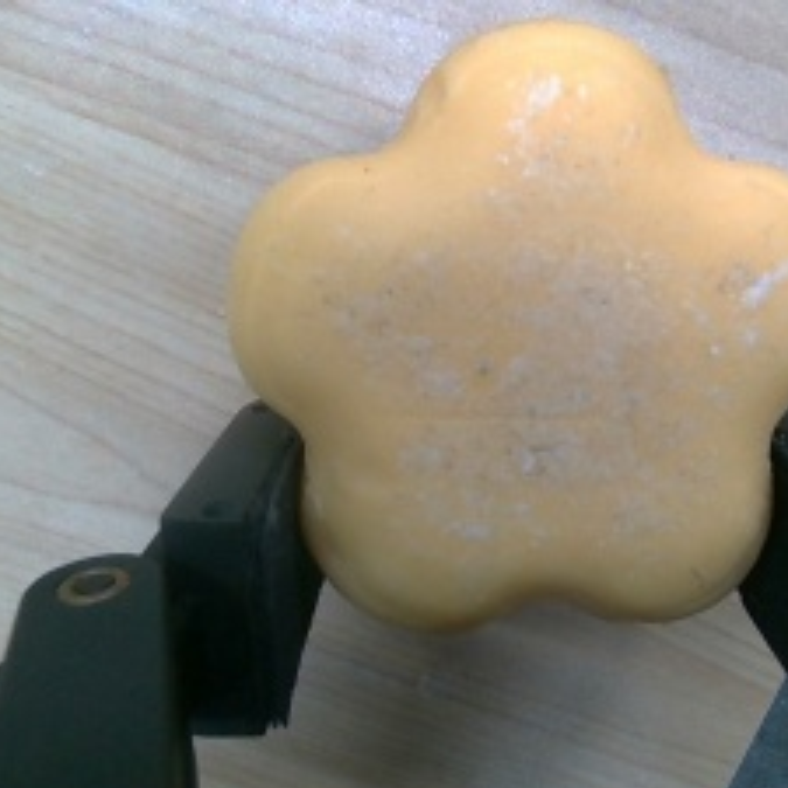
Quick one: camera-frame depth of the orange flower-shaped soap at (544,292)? 7.2 centimetres
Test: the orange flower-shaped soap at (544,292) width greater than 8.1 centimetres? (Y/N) N
